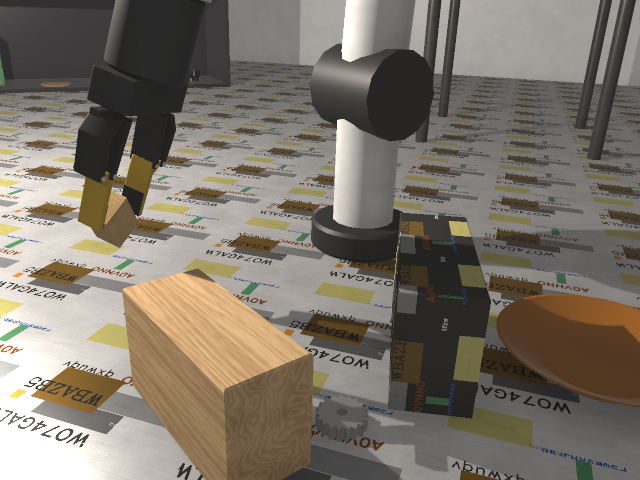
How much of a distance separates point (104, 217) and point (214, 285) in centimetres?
15.3

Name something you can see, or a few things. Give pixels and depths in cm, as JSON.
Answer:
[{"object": "block", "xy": [220, 378], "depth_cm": 32.5}]

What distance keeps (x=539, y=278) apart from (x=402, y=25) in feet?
1.088

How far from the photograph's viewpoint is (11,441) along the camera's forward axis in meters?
0.397

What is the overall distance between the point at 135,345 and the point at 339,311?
22.2 cm

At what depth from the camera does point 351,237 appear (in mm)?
685

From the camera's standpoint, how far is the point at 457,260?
0.457m

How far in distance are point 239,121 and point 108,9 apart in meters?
1.003

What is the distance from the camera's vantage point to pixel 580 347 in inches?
20.66

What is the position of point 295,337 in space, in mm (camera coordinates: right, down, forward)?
(-23, 92, 533)

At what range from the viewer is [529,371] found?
49.4cm

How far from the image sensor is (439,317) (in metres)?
0.405

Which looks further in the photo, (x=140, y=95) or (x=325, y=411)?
(x=140, y=95)

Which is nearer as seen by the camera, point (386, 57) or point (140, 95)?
point (140, 95)

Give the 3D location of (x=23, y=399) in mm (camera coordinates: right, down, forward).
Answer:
(-230, 124, 439)

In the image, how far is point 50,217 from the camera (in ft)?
2.647

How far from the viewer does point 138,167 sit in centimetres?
56.1

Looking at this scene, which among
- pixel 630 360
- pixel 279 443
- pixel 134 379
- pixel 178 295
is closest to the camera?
pixel 279 443
